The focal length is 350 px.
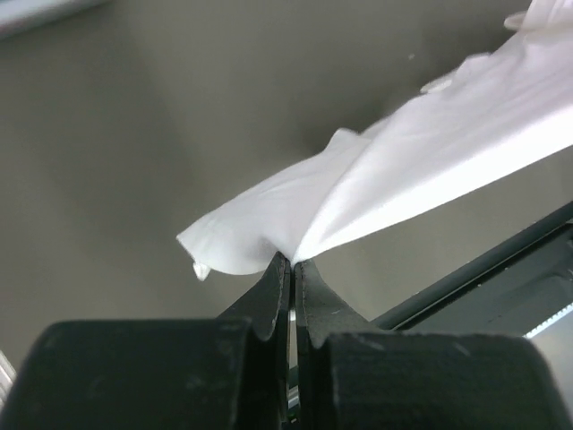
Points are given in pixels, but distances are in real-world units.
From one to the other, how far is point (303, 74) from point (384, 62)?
0.11 m

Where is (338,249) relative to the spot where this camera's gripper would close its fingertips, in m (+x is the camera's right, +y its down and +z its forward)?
(0.062, 0.025, 0.311)

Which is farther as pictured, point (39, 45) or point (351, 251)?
point (351, 251)

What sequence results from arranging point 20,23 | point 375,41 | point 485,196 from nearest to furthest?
1. point 20,23
2. point 375,41
3. point 485,196

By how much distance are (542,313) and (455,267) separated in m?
0.18

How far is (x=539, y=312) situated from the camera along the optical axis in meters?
0.55

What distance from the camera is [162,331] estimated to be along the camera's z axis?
34 millimetres

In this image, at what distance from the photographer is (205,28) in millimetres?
391

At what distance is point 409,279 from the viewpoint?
0.49 meters

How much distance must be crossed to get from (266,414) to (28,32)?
446 millimetres

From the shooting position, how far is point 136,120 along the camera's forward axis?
38.4 cm

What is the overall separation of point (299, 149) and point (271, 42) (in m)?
0.13

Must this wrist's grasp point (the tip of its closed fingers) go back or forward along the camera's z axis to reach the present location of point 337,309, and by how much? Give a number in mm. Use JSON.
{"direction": "back", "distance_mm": 64}

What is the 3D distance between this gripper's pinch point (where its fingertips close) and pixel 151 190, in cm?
29.6

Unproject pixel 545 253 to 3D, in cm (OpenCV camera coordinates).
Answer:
(40.0, 6.0, 54.3)

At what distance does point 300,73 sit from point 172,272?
28.3 centimetres

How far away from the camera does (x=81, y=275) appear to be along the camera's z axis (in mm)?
385

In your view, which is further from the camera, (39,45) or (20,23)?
(39,45)

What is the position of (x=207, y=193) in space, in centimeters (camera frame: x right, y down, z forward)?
(-9.8, -2.5, 41.1)

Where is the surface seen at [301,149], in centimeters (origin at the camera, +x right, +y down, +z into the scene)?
(1.3, -8.2, 43.3)

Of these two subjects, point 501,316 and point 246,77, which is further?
point 501,316

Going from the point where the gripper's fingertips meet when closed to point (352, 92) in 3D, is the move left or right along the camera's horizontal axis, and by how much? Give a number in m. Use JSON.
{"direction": "right", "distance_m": 0.077}

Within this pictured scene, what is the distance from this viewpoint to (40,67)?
0.36m

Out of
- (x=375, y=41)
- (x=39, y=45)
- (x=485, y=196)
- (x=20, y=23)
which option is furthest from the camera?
(x=485, y=196)

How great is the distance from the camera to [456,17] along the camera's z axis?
0.47 m

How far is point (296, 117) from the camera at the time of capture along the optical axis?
428 millimetres

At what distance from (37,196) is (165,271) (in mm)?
155
